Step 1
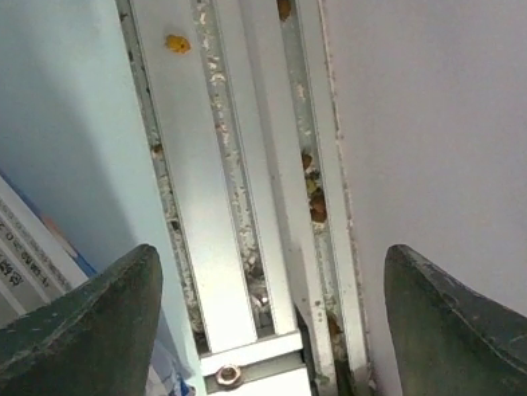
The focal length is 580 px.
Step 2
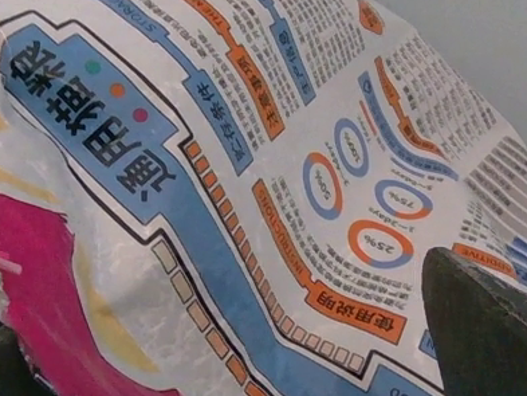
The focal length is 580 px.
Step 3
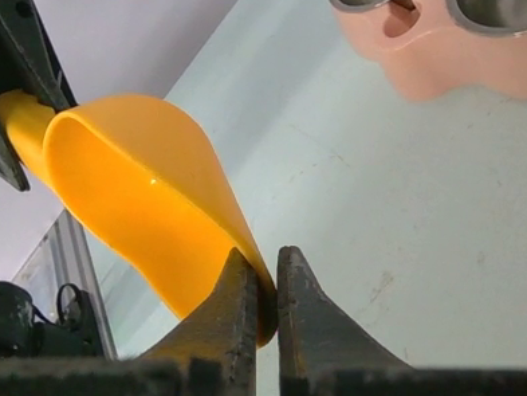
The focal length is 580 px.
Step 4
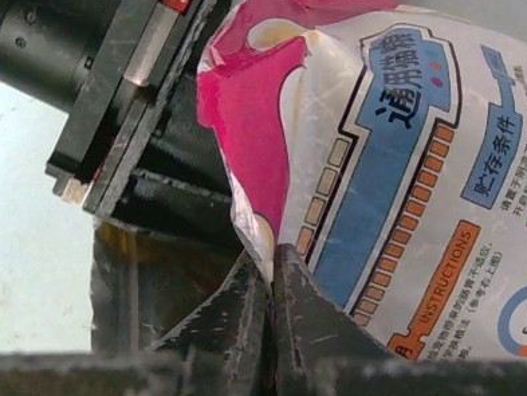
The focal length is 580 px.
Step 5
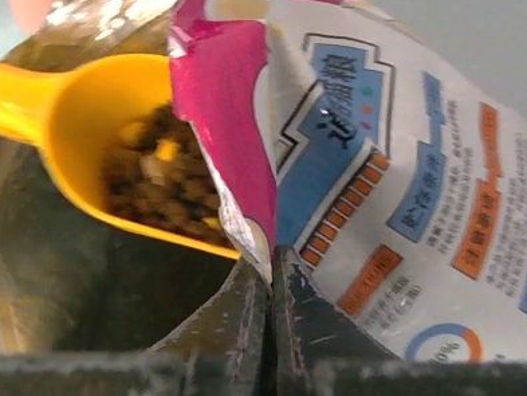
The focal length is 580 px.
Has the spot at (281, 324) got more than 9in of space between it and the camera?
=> No.
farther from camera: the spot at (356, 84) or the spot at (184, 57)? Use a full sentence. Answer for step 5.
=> For the spot at (356, 84) versus the spot at (184, 57), the deeper object is the spot at (356, 84).
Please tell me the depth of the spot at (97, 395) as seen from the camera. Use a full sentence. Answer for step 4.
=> The distance between the lens and the spot at (97, 395) is 1.3in.
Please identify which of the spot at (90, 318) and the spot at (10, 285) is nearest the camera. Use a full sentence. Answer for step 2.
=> Between the spot at (90, 318) and the spot at (10, 285), the one more in the foreground is the spot at (10, 285).
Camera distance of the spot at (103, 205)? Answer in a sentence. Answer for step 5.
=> The distance from the camera to the spot at (103, 205) comes out to 8.1in.
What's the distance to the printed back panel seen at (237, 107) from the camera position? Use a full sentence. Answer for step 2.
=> Along the camera's viewing axis, the printed back panel seen at (237, 107) is 7.3in out.
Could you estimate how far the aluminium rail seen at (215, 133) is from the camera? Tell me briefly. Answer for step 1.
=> The aluminium rail seen at (215, 133) sits 9.0in from the camera.
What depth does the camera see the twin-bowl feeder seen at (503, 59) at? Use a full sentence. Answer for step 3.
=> The scene depth at the twin-bowl feeder seen at (503, 59) is 15.0in.
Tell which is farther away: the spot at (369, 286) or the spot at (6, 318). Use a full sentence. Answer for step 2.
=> Ranking the spot at (369, 286) and the spot at (6, 318) by depth, the farther comes out as the spot at (369, 286).
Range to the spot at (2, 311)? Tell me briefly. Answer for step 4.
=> From the lens, the spot at (2, 311) is about 15.6in away.
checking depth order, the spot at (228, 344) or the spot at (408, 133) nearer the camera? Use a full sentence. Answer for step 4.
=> Of the spot at (228, 344) and the spot at (408, 133), the camera is closer to the spot at (228, 344).
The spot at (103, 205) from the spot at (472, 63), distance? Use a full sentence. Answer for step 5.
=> Going straight from the spot at (103, 205) to the spot at (472, 63) covers 12.9in.
